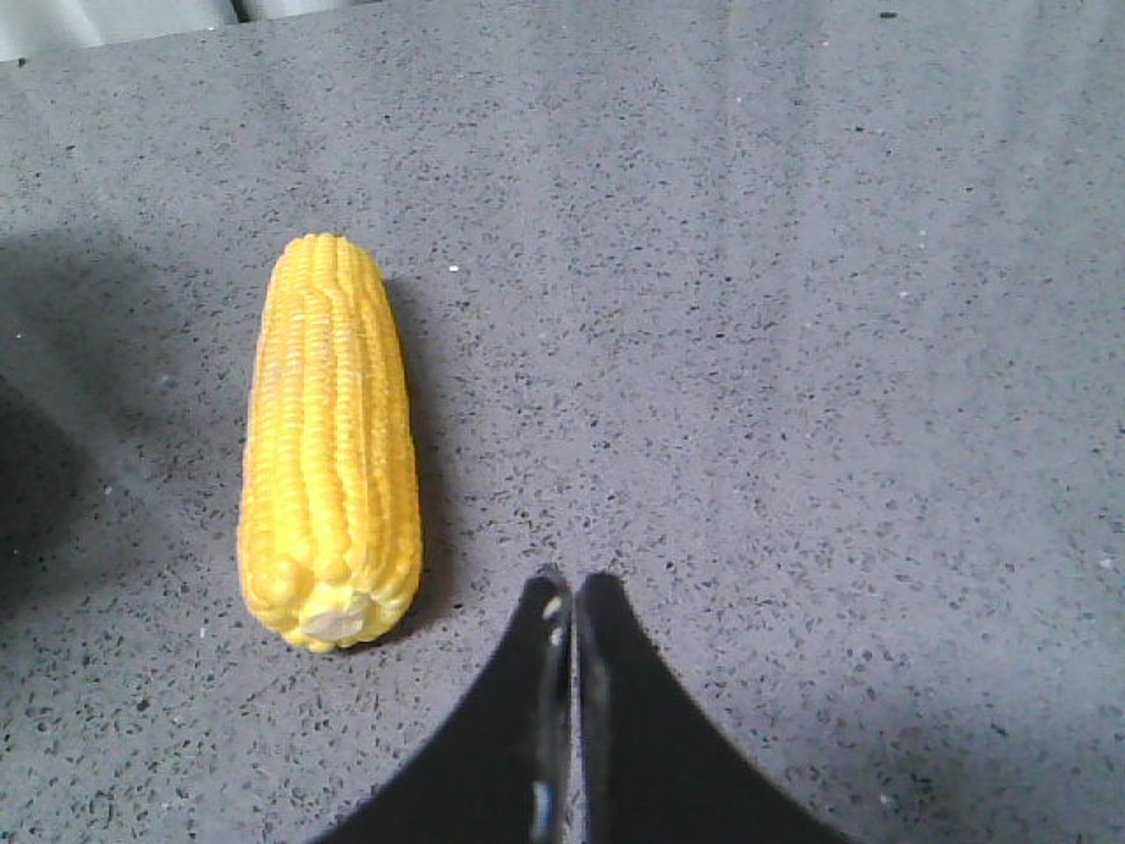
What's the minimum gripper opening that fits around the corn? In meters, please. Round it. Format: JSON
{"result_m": 0.05}
